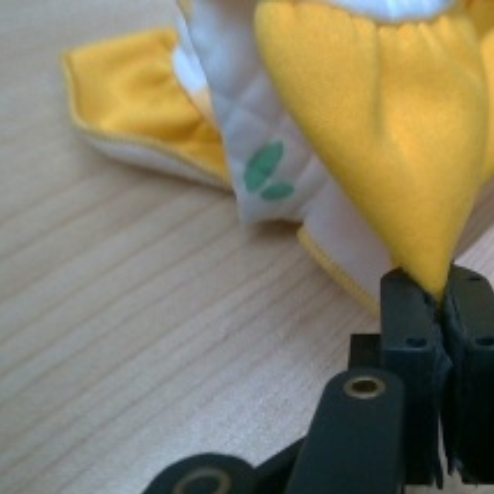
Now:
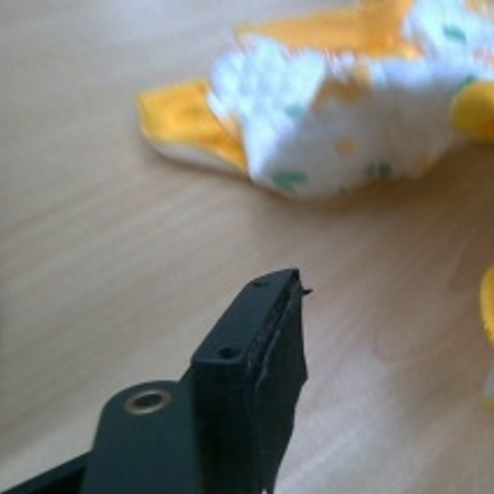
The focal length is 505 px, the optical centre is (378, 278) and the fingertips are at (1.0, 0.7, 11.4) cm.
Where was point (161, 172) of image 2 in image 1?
[112, 185]
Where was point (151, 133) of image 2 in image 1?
[88, 121]
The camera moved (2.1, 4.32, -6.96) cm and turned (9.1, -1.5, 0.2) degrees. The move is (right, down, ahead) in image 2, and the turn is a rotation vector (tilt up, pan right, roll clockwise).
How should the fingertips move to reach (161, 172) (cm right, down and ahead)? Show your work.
Same point in image 1: (112, 185)
Lens distortion: small
Corrected for the turn = (112, 185) rotated by (-9.1, 1.5, -0.2) degrees = (133, 268)
Disparity in y = 268 - 172 = 96 px
Pixels from centre = 268 - 278 = -10 px
Depth = (focal length * move down - pixels from centre * move ahead) / disparity = (505 * 4.32 - (-10) * (-6.96)) / 96 = (2181.6 - 69.6) / 96 = 2112 / 96 = 22.0 cm
Right of the camera = (x - centre x) * depth / focal length = (161 - 378) * 22.0 / 505 = -9.5 cm
Down from the camera = (y - centre y) * depth / focal length = (172 - 278) * 22.0 / 505 = -4.6 cm
From the fingertips = (right, down, depth) - fingertips = (-9.5, -4.6, 22.0) - (1.0, 0.7, 11.4) = (-10.5, -5.3, 10.6) cm
Between the fingers? no
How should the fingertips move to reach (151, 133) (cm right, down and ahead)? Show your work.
Same point in image 1: (88, 121)
Lens distortion: small
Corrected for the turn = (88, 121) rotated by (-9.1, 1.5, -0.2) degrees = (115, 208)
Disparity in y = 208 - 133 = 75 px
Pixels from centre = 208 - 278 = -70 px
Depth = (focal length * move down - pixels from centre * move ahead) / disparity = (505 * 4.32 - (-70) * (-6.96)) / 75 = (2181.6 - 487.2) / 75 = 1694.4 / 75 = 22.6 cm
Right of the camera = (x - centre x) * depth / focal length = (151 - 378) * 22.6 / 505 = -10.2 cm
Down from the camera = (y - centre y) * depth / focal length = (133 - 278) * 22.6 / 505 = -6.5 cm
From the fingertips = (right, down, depth) - fingertips = (-10.2, -6.5, 22.6) - (1.0, 0.7, 11.4) = (-11.2, -7.2, 11.2) cm
Between the fingers? no
